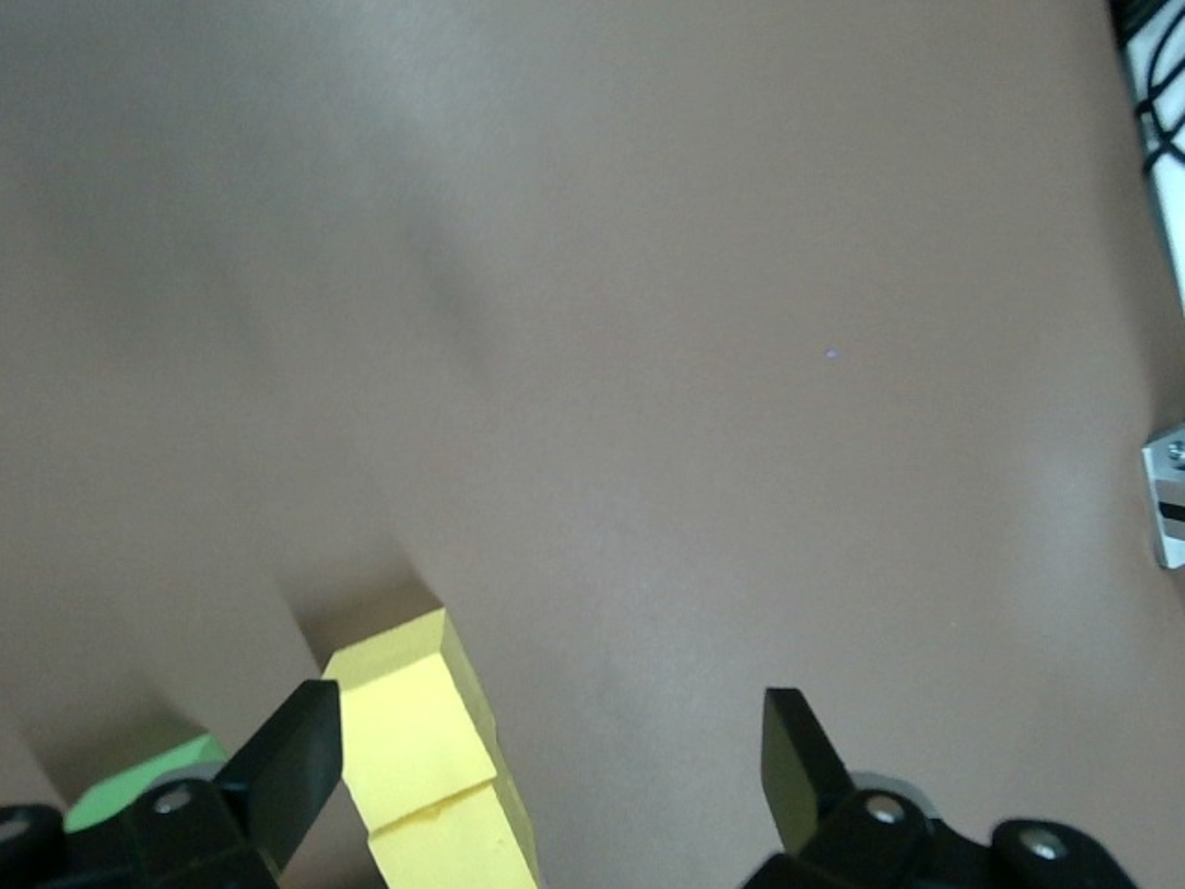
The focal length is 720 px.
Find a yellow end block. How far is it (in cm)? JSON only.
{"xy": [417, 721], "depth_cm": 30.0}
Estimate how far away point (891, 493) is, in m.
0.396
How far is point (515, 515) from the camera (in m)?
0.361
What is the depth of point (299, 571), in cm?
34.6
